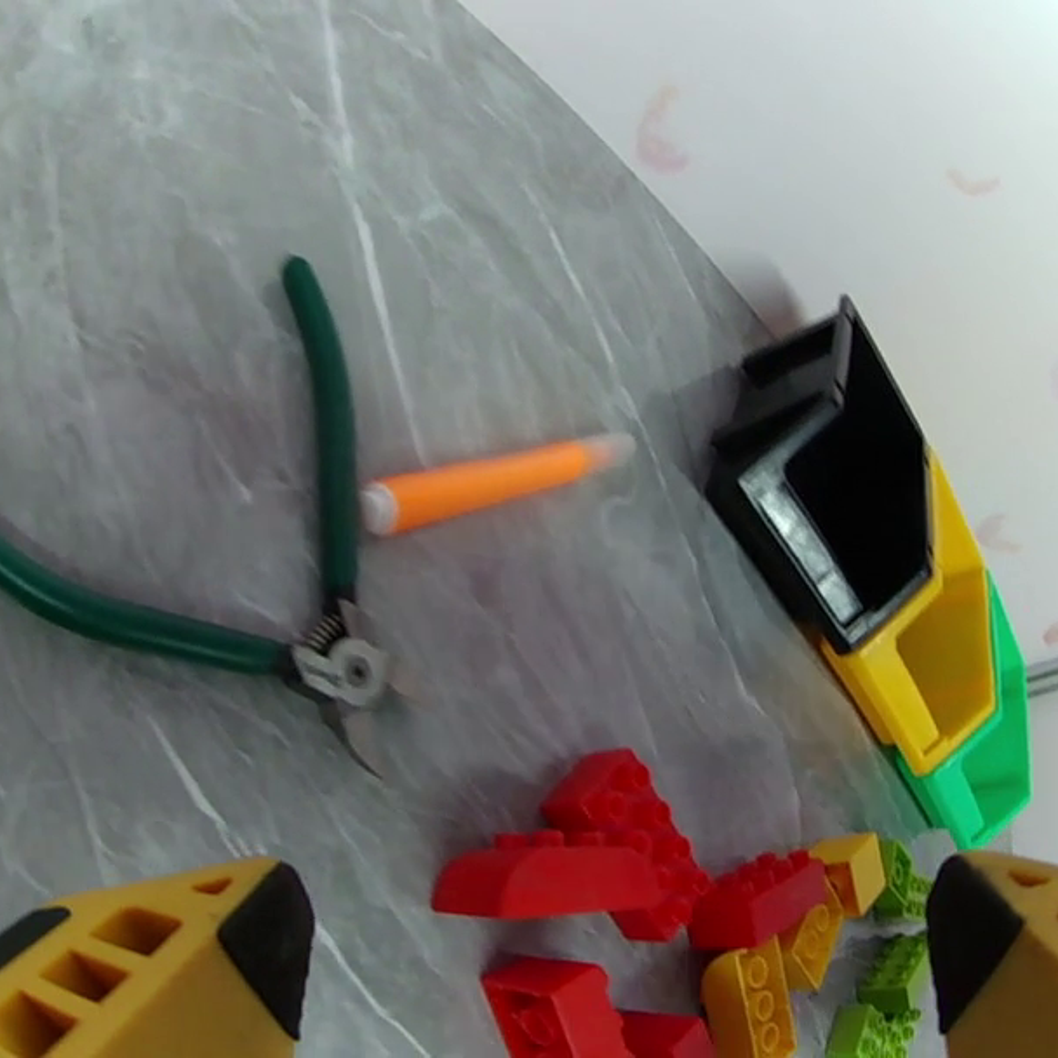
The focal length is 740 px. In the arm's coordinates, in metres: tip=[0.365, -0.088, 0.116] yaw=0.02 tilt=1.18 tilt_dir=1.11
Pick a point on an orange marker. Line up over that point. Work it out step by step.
Orange marker: pixel (404, 502)
Where the gripper would land: (295, 875)
Error right in the picture ~ 0.012 m
Error up in the picture ~ 0.106 m
Picture right, in the arm's axes = (cos(yaw), sin(yaw)) = (cos(0.02), sin(0.02)) = (1.000, 0.020)
Picture up, in the arm's axes = (-sin(yaw), cos(yaw)) = (-0.020, 1.000)
Move = error right * picture right + error up * picture up = 0.012 * (1.000, 0.020) + 0.106 * (-0.020, 1.000) = (0.010, 0.106) m
Goal = tip + move = (0.365, -0.088) + (0.010, 0.106) = (0.375, 0.018) m
Distance to move = sqrt(0.010**2 + 0.106**2) = 0.106 m
Already lined up (within 0.02 m)? 0.106 >= 0.02, so no
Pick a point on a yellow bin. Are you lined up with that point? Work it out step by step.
Yellow bin: pixel (897, 684)
Where the gripper would land: (295, 875)
Error right in the picture ~ 0.309 m
Error up in the picture ~ 0.112 m
Picture right, in the arm's axes = (cos(yaw), sin(yaw)) = (cos(0.02), sin(0.02)) = (1.000, 0.020)
Picture up, in the arm's axes = (-sin(yaw), cos(yaw)) = (-0.020, 1.000)
Move = error right * picture right + error up * picture up = 0.309 * (1.000, 0.020) + 0.112 * (-0.020, 1.000) = (0.307, 0.118) m
Goal = tip + move = (0.365, -0.088) + (0.307, 0.118) = (0.672, 0.030) m
Distance to move = sqrt(0.307**2 + 0.118**2) = 0.329 m
Lined up (within 0.02 m)? 0.329 >= 0.02, so no
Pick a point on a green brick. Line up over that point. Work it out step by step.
Green brick: pixel (893, 985)
Where the gripper would land: (295, 875)
Error right in the picture ~ 0.324 m
Error up in the picture ~ -0.062 m
Picture right, in the arm's axes = (cos(yaw), sin(yaw)) = (cos(0.02), sin(0.02)) = (1.000, 0.020)
Picture up, in the arm's axes = (-sin(yaw), cos(yaw)) = (-0.020, 1.000)
Move = error right * picture right + error up * picture up = 0.324 * (1.000, 0.020) + (-0.062) * (-0.020, 1.000) = (0.325, -0.056) m
Goal = tip + move = (0.365, -0.088) + (0.325, -0.056) = (0.690, -0.144) m
Distance to move = sqrt(0.325**2 + (-0.056)**2) = 0.330 m
Already lined up (within 0.02 m)? 0.330 >= 0.02, so no
